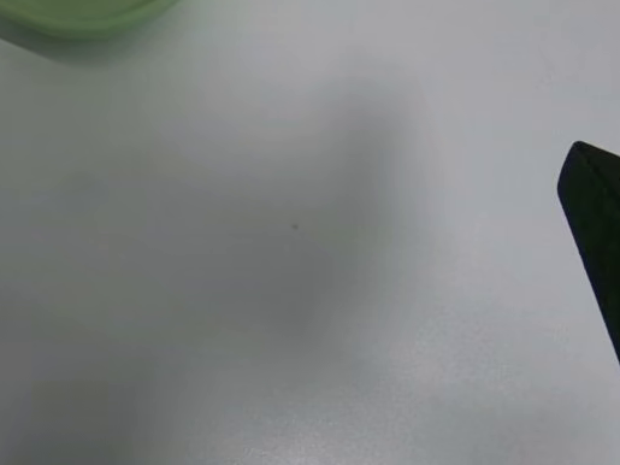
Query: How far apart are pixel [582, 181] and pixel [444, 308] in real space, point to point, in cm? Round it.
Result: roughly 10 centimetres
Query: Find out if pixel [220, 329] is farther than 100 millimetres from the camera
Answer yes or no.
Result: yes
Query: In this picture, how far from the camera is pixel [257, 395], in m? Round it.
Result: roughly 0.20 metres
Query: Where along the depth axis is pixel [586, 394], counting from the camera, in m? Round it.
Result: roughly 0.21 metres
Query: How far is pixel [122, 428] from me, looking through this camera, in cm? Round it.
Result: roughly 19 centimetres
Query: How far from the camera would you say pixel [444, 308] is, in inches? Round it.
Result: roughly 8 inches
